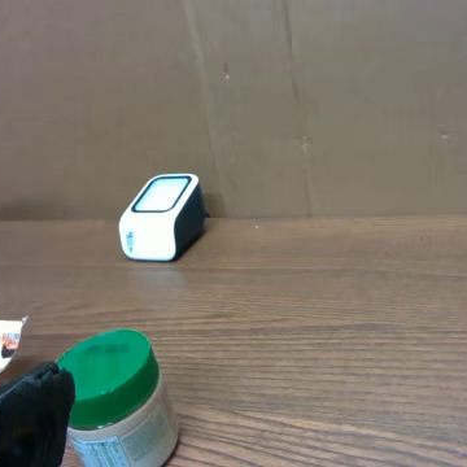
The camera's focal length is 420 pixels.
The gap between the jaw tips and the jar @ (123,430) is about 0.214 meters.
